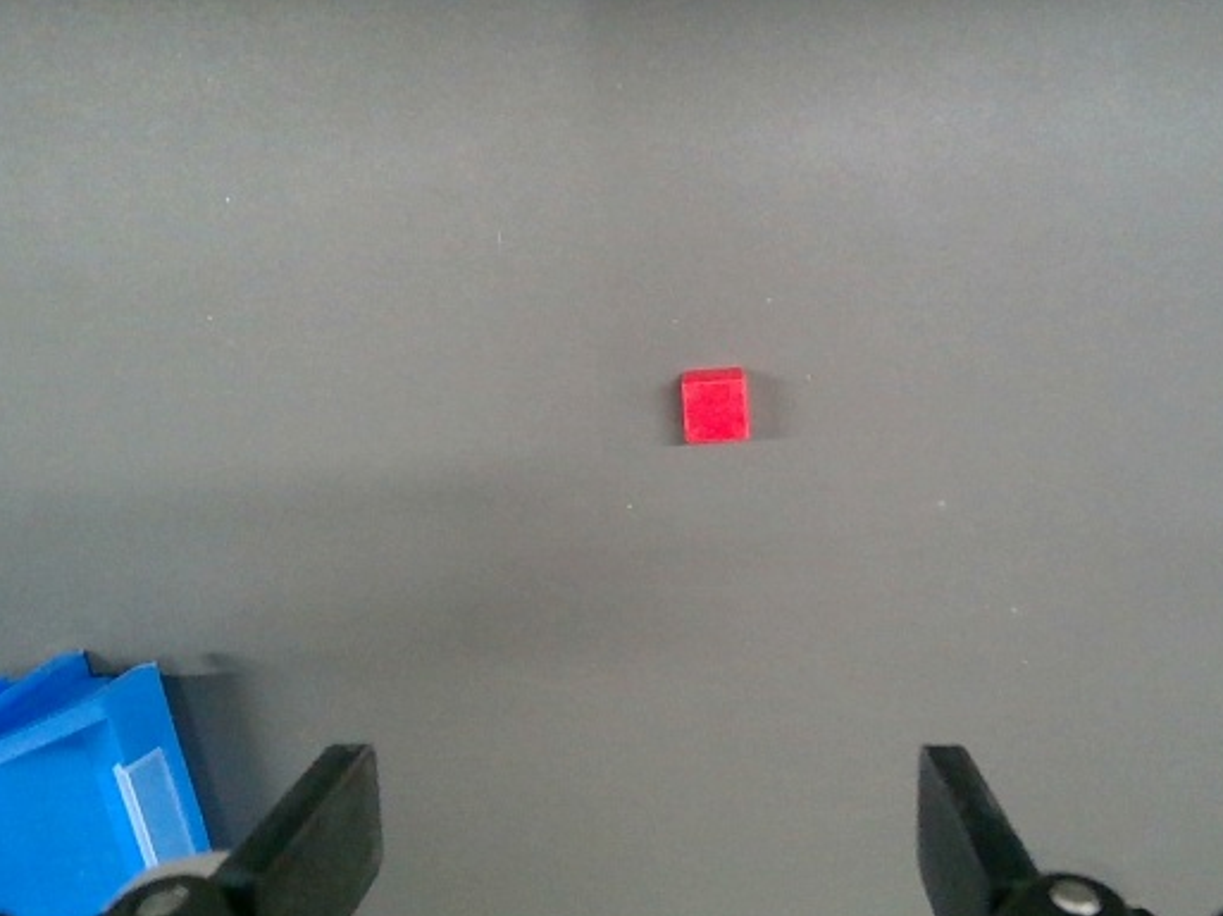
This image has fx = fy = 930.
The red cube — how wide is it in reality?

around 1.5 in

